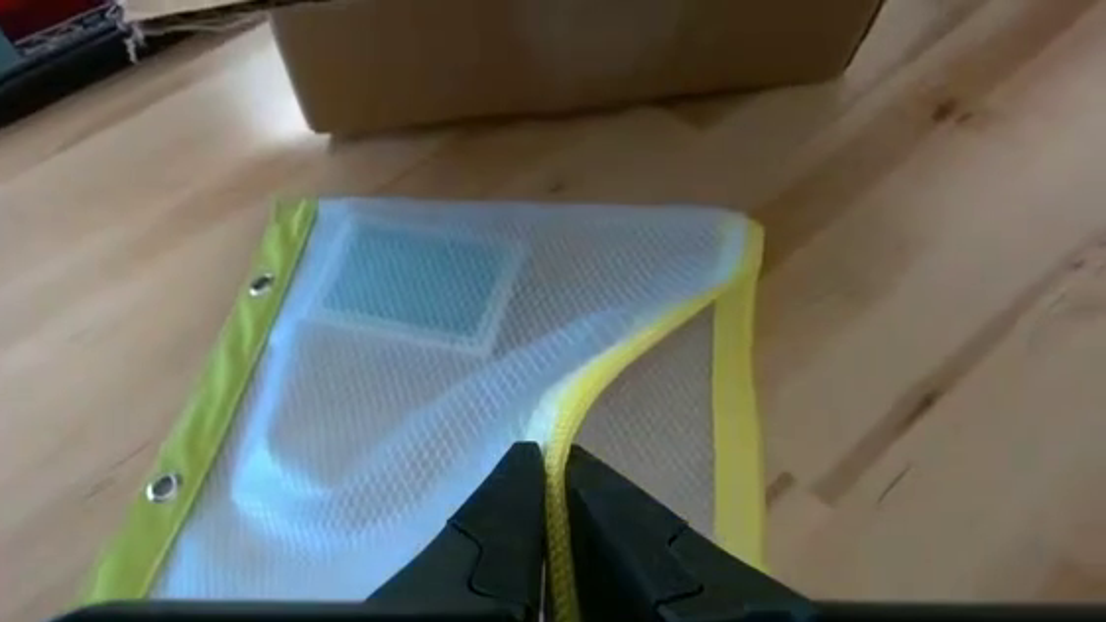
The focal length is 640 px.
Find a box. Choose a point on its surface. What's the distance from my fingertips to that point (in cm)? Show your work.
Where the fingertips would meet: pixel (540, 471), depth ≈ 11.0 cm
Box: pixel (400, 62), depth ≈ 33.1 cm
Ahead = object depth - fingertip depth = 33.1 - 11.0 = 22.1 cm
Right of the fingertips ≈ -5.2 cm
Down from the fingertips ≈ -17.5 cm
Total distance = √(ahead² + right² + down²) = √(22.1² + (-5.2)² + (-17.5)²) = 28.7 cm
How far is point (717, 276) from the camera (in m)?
0.304
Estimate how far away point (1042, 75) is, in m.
0.357
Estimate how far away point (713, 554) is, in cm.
6.7
